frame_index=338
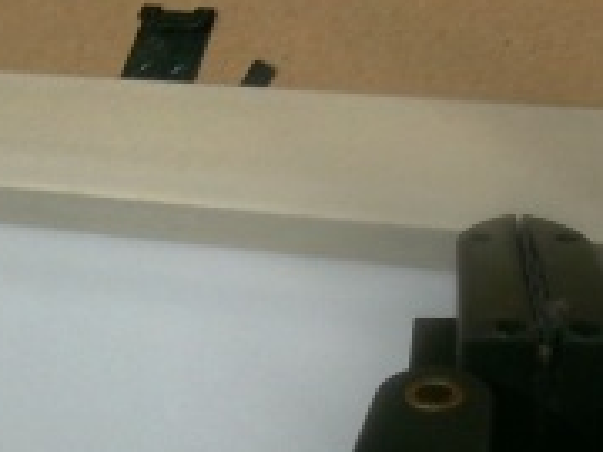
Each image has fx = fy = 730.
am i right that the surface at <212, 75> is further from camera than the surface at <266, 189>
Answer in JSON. {"estimate": true}
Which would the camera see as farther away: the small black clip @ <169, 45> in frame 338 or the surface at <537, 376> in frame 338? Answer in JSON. {"estimate": "small black clip @ <169, 45> in frame 338"}
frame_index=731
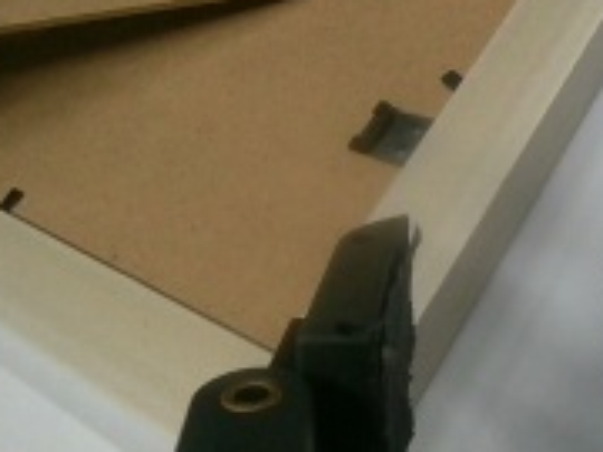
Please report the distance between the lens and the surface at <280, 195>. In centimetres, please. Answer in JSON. {"estimate_cm": 17.1}
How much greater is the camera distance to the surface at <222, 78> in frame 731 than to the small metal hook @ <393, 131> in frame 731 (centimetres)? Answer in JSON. {"estimate_cm": 3.3}
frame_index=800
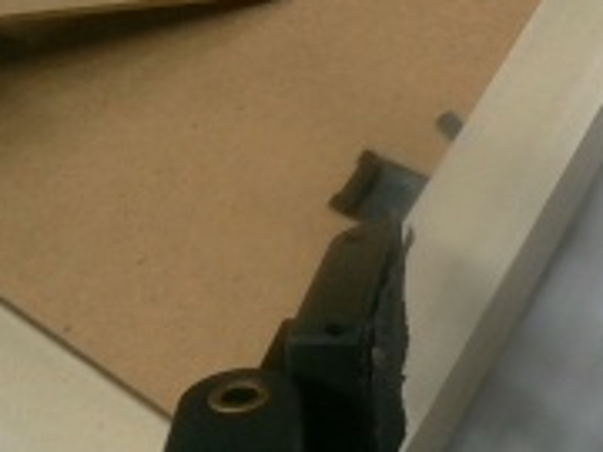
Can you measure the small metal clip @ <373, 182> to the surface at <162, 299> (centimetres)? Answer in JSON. {"estimate_cm": 4.9}
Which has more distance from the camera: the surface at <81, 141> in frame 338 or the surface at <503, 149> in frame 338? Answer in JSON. {"estimate": "surface at <81, 141> in frame 338"}
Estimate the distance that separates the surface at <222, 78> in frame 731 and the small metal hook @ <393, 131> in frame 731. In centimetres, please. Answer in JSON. {"estimate_cm": 5.5}
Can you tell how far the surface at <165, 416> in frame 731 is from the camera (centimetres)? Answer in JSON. {"estimate_cm": 13.3}
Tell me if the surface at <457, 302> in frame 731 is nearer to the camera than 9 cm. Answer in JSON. {"estimate": false}
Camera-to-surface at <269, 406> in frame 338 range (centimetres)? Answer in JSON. {"estimate_cm": 12.4}
